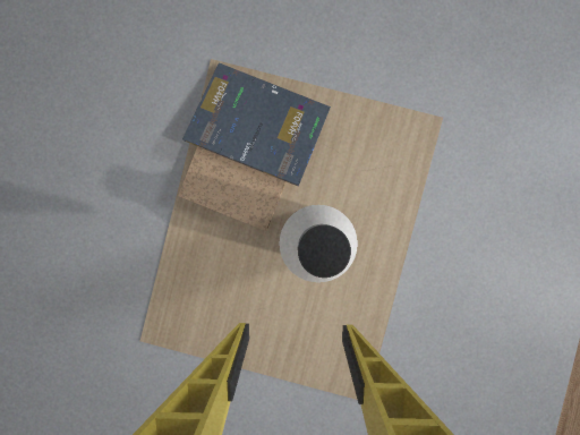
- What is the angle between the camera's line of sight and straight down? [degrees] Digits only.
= 1
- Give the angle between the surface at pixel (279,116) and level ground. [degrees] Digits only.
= 8
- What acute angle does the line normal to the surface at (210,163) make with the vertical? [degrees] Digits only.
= 0
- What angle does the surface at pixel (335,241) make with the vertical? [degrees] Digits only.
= 90
